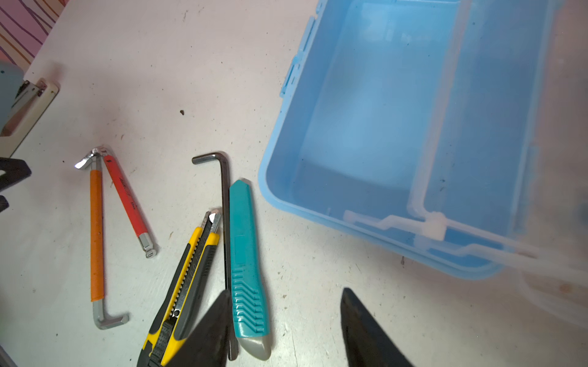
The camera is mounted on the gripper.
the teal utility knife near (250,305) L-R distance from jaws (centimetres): left: 2.8
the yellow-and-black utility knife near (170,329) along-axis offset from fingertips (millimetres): 59
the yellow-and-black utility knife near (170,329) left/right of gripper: left
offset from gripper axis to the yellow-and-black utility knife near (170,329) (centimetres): left: 10.8 and down: 12.3
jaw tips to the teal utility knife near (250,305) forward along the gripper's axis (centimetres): 6.2
